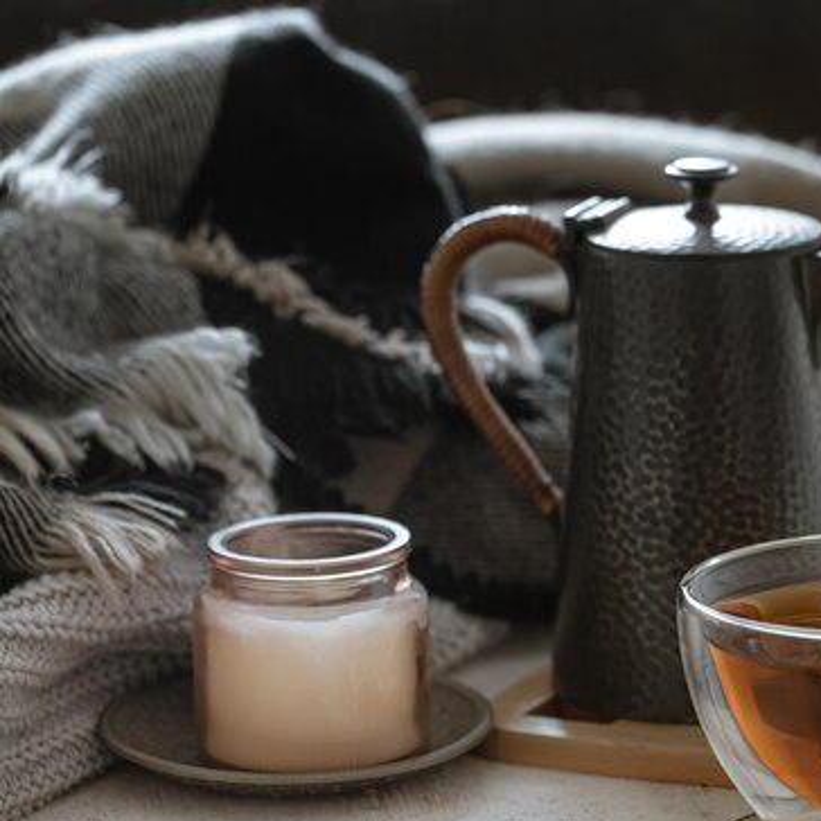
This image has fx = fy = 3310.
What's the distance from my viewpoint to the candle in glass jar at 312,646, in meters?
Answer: 1.02 meters.
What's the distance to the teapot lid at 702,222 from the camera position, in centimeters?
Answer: 106 centimeters.
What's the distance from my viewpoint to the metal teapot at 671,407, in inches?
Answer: 42 inches.
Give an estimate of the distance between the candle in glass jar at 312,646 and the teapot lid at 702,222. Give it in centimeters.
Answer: 18 centimeters.
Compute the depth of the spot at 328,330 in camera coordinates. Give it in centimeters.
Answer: 115 centimeters.
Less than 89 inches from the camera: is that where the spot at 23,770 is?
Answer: Yes.
